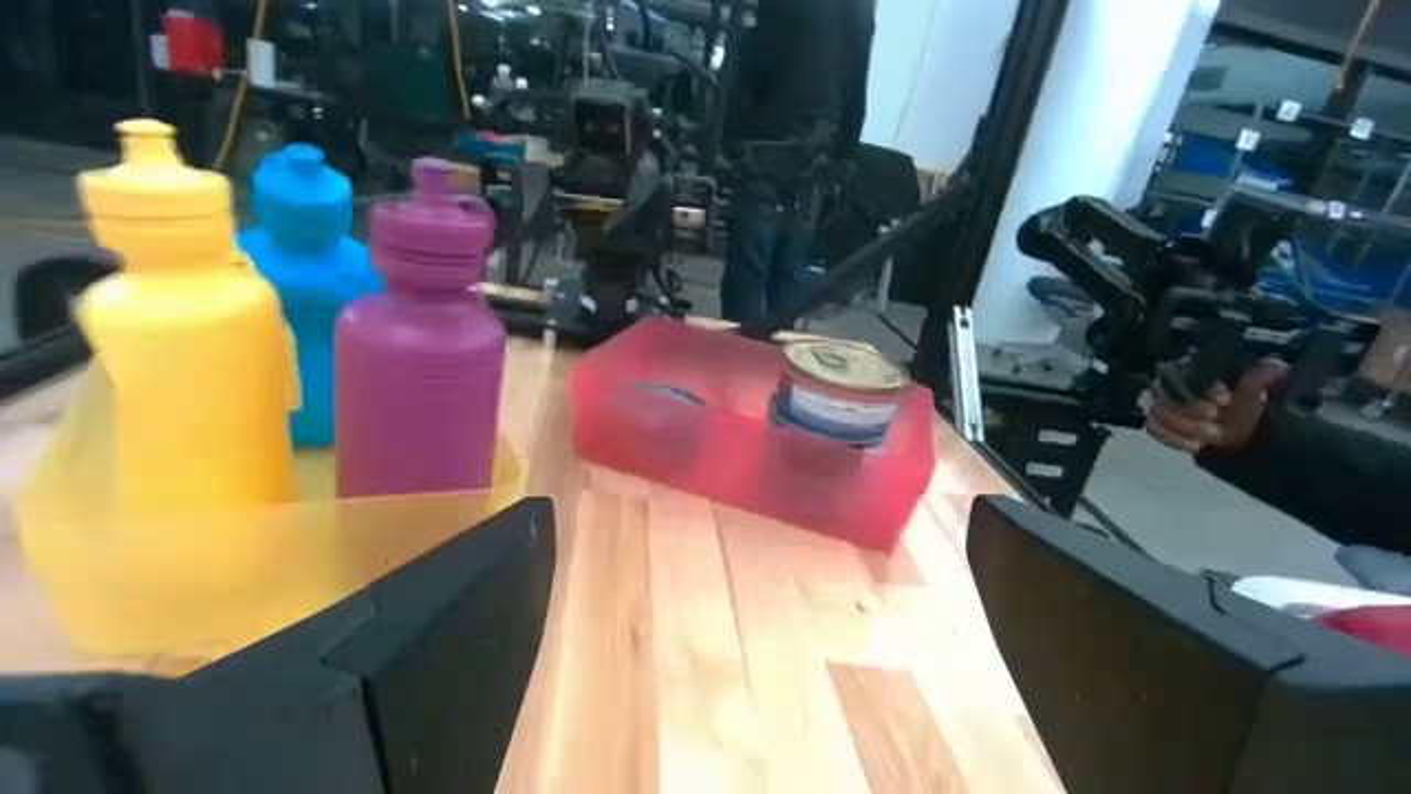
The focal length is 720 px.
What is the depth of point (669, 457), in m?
0.49
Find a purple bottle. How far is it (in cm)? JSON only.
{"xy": [419, 334], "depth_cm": 29.7}
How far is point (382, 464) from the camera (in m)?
0.31
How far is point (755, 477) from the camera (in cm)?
47.7
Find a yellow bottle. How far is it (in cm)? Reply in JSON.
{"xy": [179, 318], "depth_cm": 27.3}
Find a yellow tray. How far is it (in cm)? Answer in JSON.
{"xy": [173, 585], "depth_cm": 27.7}
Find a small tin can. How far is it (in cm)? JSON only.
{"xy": [841, 387], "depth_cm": 45.3}
